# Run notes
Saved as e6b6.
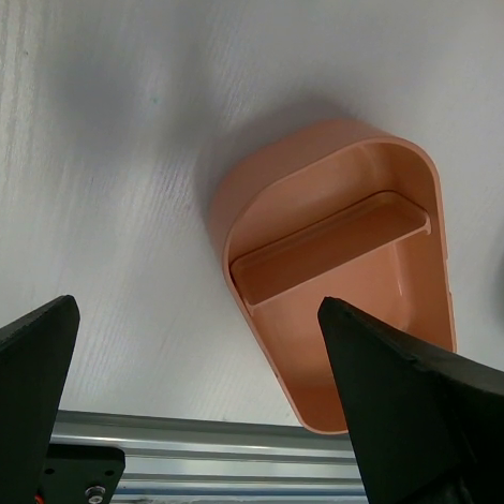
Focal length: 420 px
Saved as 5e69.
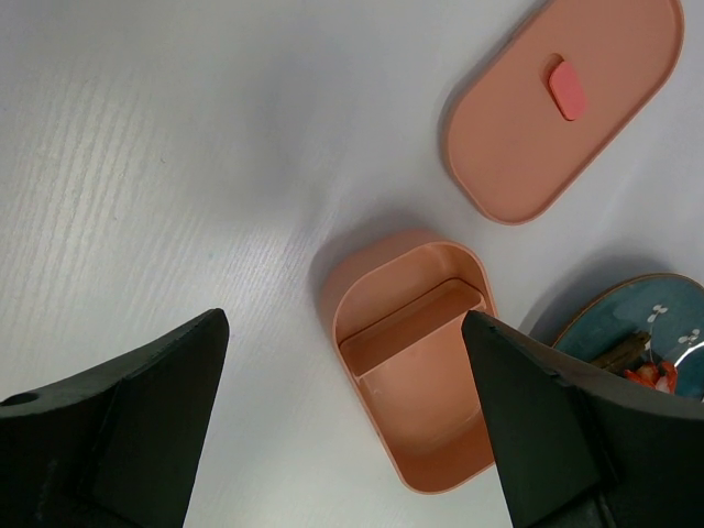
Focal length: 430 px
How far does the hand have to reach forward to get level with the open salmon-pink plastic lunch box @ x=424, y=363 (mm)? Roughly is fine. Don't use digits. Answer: sixty-eight millimetres
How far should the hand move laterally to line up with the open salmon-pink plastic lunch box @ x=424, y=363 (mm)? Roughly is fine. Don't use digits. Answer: fifty-three millimetres right
